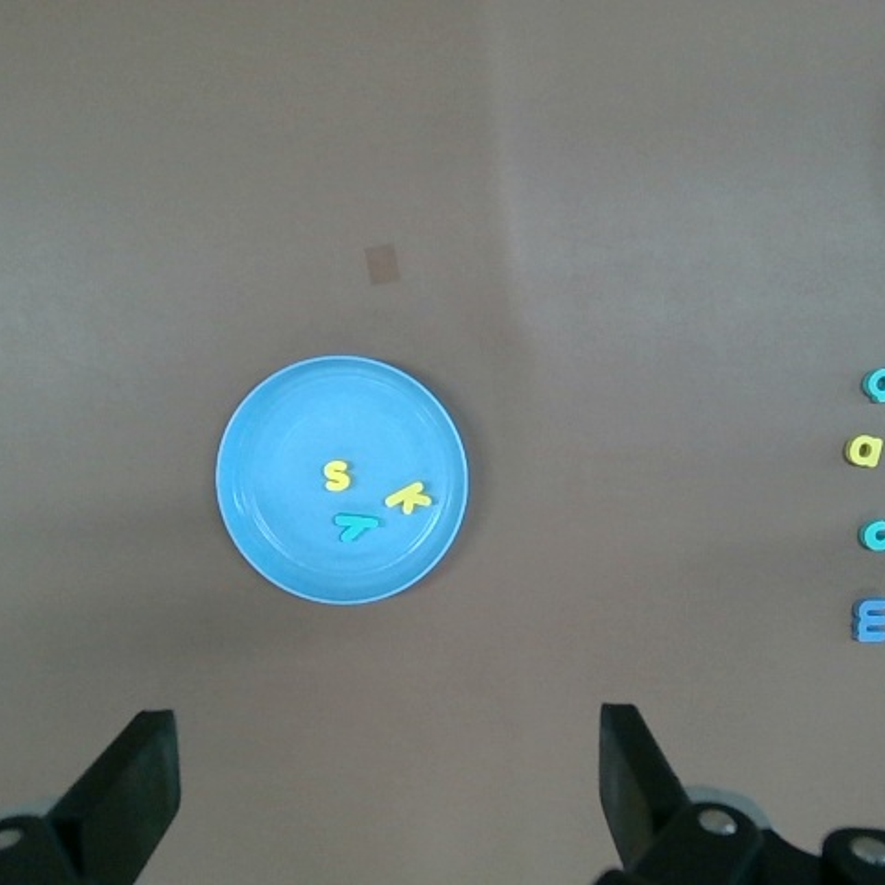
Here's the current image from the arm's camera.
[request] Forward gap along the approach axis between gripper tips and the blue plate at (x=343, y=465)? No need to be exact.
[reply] The blue plate at (x=343, y=465): 41cm.
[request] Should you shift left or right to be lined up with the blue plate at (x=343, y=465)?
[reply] My answer: left.
